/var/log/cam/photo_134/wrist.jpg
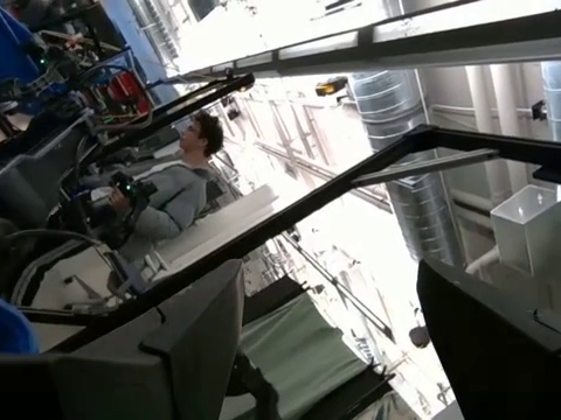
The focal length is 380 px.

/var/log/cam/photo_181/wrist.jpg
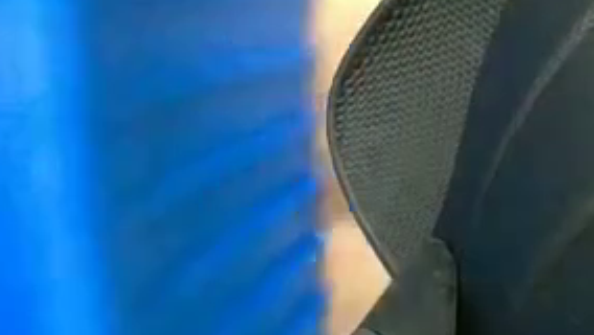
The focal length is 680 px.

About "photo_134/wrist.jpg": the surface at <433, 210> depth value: 9 feet
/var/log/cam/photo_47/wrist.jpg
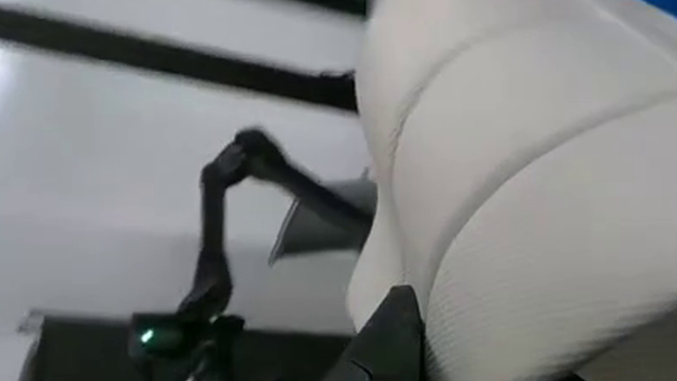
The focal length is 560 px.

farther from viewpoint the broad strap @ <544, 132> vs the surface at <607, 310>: the broad strap @ <544, 132>
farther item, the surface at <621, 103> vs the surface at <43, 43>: the surface at <43, 43>
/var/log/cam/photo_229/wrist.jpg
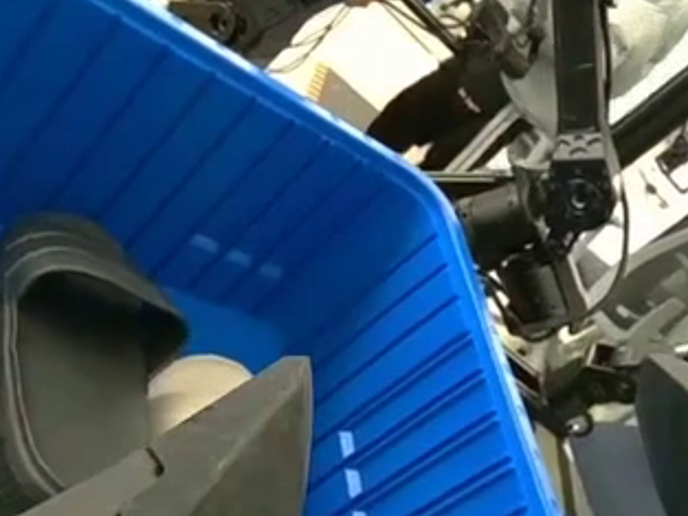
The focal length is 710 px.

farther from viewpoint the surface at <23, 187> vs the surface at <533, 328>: the surface at <533, 328>
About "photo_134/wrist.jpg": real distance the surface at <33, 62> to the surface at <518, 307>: 7 feet
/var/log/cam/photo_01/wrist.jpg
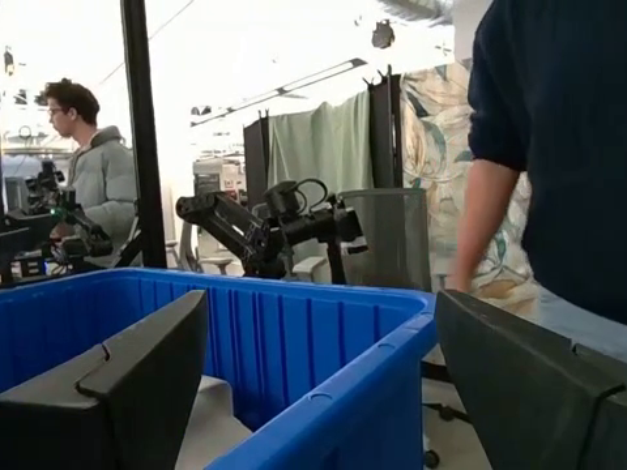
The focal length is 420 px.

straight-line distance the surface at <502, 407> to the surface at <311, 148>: 11 feet
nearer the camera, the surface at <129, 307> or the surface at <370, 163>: the surface at <129, 307>
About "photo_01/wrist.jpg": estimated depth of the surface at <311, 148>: 11 feet
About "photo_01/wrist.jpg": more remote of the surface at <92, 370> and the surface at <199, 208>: the surface at <199, 208>
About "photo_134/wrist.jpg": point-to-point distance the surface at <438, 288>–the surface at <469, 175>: 9 feet
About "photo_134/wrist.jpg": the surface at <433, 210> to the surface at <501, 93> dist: 4 feet
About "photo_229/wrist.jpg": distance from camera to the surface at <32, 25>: 1 foot
